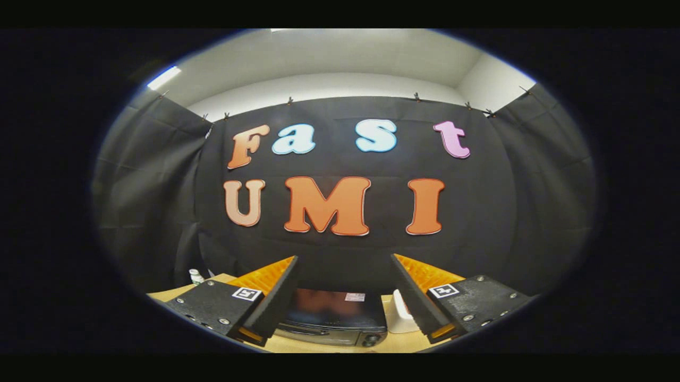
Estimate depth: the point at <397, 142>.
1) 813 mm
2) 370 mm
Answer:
1
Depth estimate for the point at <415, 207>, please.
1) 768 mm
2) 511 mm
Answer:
1
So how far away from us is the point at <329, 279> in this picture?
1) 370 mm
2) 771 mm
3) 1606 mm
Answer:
2
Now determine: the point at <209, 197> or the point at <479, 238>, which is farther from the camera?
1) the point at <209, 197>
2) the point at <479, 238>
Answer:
1
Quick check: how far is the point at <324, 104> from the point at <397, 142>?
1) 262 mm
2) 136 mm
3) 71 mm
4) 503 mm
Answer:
4
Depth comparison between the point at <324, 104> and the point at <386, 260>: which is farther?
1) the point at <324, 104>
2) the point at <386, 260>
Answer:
1
